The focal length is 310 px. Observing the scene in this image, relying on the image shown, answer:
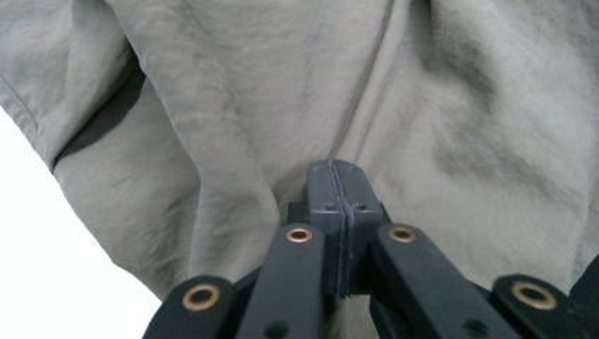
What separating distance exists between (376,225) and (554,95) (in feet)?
0.344

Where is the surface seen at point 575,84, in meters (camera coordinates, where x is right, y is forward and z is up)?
(0.115, 0.127, 0.036)

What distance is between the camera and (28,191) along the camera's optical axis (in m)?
0.111

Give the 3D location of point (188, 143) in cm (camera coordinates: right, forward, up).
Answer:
(-3.4, 9.3, 0.8)

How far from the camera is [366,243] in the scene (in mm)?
74

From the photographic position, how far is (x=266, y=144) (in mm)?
102

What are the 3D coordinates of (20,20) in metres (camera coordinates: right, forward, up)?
(-0.111, 0.121, 0.059)

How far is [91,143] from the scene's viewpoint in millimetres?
121

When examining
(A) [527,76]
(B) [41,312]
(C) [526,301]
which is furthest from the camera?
(A) [527,76]

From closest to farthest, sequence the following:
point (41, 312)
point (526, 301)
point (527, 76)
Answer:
1. point (526, 301)
2. point (41, 312)
3. point (527, 76)

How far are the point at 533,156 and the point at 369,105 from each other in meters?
0.060

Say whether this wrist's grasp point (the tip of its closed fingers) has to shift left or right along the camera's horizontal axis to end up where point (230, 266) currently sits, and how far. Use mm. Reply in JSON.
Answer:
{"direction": "left", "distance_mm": 31}

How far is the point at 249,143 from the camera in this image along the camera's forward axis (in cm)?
9.9

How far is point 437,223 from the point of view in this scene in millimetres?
103

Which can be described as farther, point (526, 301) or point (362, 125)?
point (362, 125)

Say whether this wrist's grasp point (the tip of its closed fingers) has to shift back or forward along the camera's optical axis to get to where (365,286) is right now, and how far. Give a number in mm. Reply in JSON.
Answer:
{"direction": "back", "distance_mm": 35}

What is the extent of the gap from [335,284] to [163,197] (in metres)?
0.061

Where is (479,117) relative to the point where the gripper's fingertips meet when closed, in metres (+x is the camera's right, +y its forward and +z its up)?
(0.058, 0.001, 0.027)

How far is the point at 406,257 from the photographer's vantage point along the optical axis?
0.060 meters

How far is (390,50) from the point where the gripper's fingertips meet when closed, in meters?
0.057

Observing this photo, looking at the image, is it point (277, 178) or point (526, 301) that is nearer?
point (526, 301)

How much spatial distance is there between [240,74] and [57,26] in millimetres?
64

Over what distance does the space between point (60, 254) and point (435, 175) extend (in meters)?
0.135

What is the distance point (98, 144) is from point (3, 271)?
5.2 cm

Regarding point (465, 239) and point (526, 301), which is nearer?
point (526, 301)

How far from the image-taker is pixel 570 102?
0.122m

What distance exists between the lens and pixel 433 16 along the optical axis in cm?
12.2
